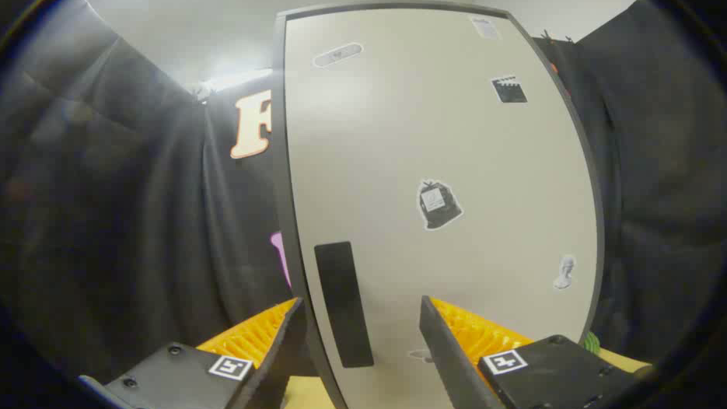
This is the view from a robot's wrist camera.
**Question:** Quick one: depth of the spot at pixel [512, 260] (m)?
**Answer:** 0.212 m

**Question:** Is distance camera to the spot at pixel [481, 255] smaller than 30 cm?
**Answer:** yep

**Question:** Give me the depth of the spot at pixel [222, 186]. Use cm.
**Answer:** 80.5 cm

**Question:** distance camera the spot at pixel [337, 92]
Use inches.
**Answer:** 9.4 in

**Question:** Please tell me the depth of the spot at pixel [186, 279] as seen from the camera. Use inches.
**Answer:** 26.8 in

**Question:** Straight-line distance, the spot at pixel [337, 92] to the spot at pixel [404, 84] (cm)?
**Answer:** 7.1 cm

